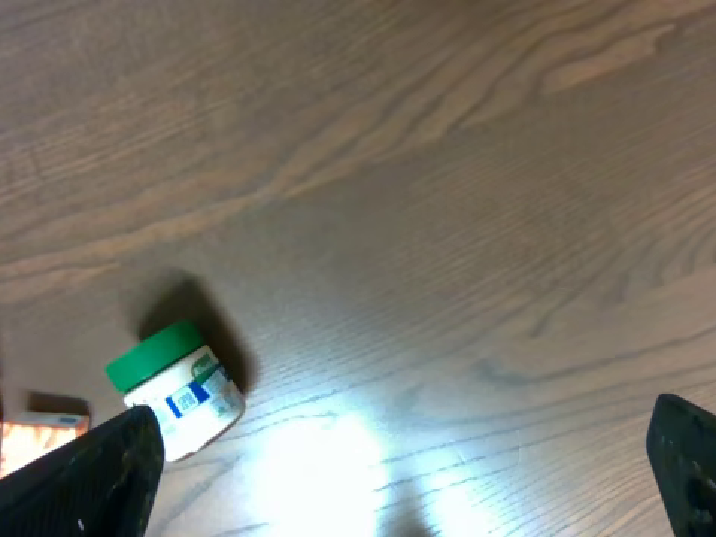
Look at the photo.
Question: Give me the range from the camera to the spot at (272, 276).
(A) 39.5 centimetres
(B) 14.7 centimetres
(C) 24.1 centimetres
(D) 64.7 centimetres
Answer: (A)

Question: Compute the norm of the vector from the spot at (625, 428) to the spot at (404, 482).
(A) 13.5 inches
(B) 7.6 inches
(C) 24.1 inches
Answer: (B)

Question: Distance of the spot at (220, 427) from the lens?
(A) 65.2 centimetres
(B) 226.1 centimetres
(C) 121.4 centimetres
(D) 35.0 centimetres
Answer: (D)

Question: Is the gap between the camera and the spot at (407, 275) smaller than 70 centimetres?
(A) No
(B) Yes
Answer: (B)

